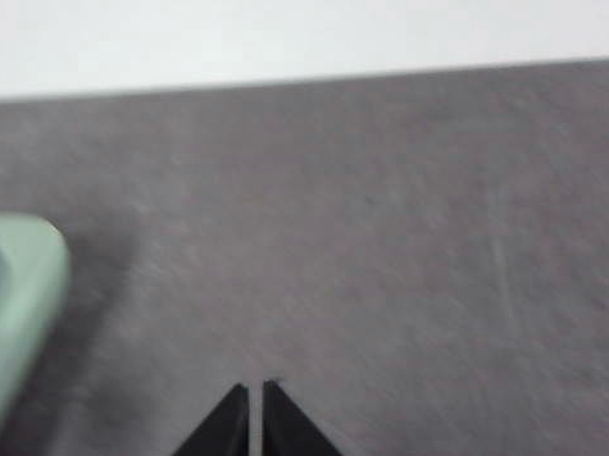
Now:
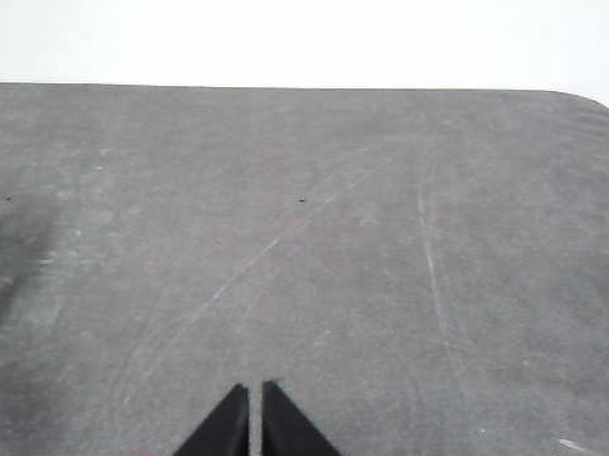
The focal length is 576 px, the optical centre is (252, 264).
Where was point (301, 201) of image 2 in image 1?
[368, 201]
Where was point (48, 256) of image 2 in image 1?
[132, 271]
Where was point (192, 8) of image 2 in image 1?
[253, 7]
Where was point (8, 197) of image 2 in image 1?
[93, 213]
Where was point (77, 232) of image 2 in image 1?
[157, 245]
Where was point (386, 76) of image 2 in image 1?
[453, 56]
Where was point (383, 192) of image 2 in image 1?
[451, 186]
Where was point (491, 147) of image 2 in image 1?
[566, 129]
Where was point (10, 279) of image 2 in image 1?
[101, 295]
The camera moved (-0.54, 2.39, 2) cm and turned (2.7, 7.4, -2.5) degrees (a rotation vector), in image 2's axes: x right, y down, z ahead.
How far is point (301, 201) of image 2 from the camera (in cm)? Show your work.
Same point in image 1: (368, 201)
Lens distortion: small
Corrected for the turn = (368, 201) rotated by (-2.7, -7.4, 2.5) degrees = (294, 233)
Disparity in y = 233 − 201 = 32 px
Pixels from centre = 233 − 264 = -31 px
Depth = (focal length × move down − pixels from centre × move ahead) ÷ disparity = (576 × 2.39 − (-31) × 2) ÷ 32 = (1376.64 − (-62)) ÷ 32 = 1438.64 ÷ 32 = 45.0 cm
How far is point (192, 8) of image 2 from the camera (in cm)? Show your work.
Same point in image 1: (253, 7)
Lens distortion: small
Corrected for the turn = (253, 7) rotated by (-2.7, -7.4, 2.5) degrees = (189, 36)
Disparity in y = 36 − 8 = 28 px
Pixels from centre = 36 − 264 = -228 px
Depth = (focal length × move down − pixels from centre × move ahead) ÷ disparity = (576 × 2.39 − (-228) × 2) ÷ 28 = (1376.64 − (-456)) ÷ 28 = 1832.64 ÷ 28 = 65.5 cm
